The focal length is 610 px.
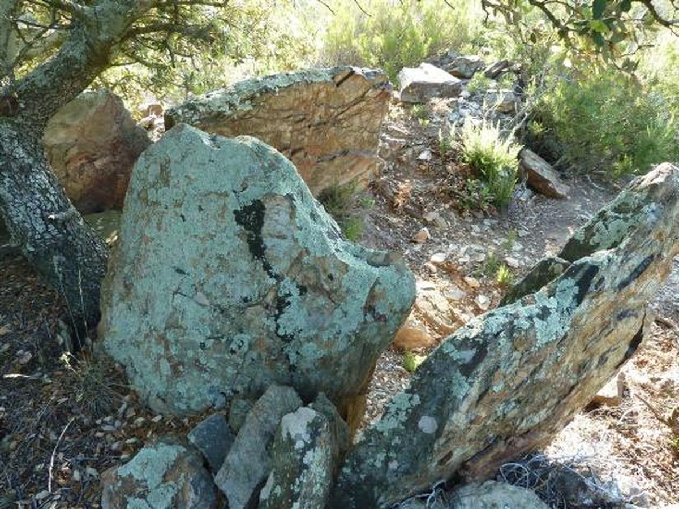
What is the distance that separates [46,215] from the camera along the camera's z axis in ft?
12.9

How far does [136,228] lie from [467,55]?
8957 mm

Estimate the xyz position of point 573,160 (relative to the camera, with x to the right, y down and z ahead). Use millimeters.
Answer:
(3404, -1363, 8891)

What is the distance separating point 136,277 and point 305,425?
1.38 meters

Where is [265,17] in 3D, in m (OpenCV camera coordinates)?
(-0.78, -2.47, 6.38)

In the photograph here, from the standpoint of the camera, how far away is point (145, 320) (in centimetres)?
335

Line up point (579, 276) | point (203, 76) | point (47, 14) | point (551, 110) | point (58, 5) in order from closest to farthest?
point (579, 276) → point (58, 5) → point (47, 14) → point (203, 76) → point (551, 110)

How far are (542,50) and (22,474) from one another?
864 cm

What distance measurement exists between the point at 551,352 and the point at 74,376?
257cm

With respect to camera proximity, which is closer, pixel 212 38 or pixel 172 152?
pixel 172 152

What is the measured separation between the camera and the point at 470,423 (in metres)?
2.64

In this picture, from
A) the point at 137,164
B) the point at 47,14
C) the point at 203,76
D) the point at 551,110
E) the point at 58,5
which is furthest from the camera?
the point at 551,110

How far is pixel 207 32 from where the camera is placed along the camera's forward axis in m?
5.00

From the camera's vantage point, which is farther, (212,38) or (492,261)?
(492,261)

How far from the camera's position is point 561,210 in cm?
807

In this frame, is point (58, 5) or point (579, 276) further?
point (58, 5)

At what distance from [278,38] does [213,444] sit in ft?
16.0

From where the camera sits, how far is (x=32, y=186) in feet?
12.9

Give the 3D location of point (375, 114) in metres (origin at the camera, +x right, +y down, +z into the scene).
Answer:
(0.38, -1.45, 6.33)

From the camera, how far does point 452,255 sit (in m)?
6.70

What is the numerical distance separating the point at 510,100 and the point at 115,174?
6.08m

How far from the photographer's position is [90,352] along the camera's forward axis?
365 cm

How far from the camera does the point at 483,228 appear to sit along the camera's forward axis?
7.36 meters
